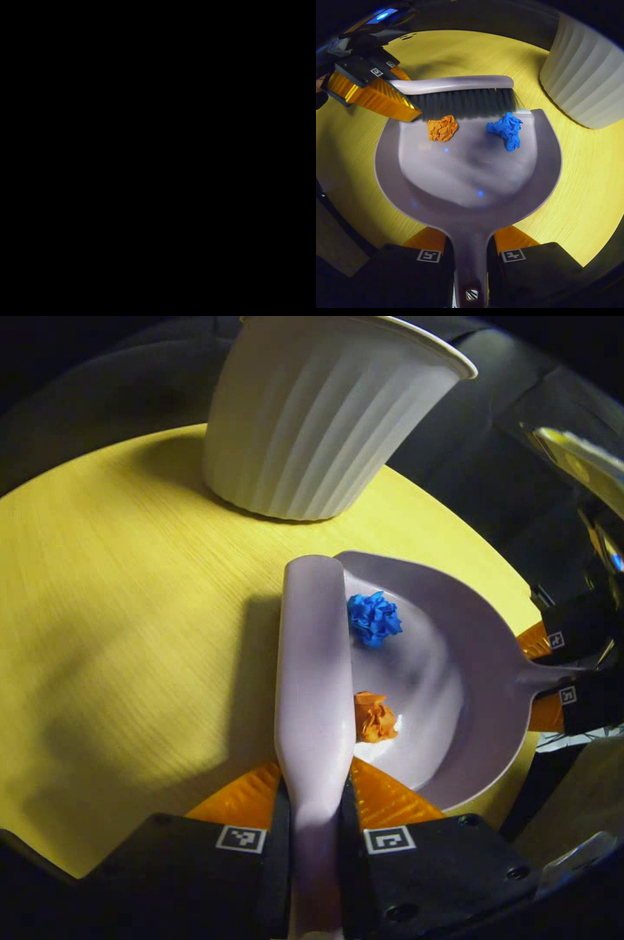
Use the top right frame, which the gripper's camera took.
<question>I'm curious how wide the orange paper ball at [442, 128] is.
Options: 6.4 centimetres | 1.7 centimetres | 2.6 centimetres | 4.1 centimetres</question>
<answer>4.1 centimetres</answer>
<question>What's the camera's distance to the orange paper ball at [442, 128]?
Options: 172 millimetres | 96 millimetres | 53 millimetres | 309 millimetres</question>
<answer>172 millimetres</answer>
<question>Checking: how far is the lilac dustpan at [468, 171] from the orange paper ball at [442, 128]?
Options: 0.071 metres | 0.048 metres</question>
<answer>0.071 metres</answer>
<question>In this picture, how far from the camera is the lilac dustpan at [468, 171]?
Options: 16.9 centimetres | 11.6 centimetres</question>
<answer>16.9 centimetres</answer>
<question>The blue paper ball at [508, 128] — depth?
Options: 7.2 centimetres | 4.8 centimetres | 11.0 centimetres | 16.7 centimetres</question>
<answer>16.7 centimetres</answer>
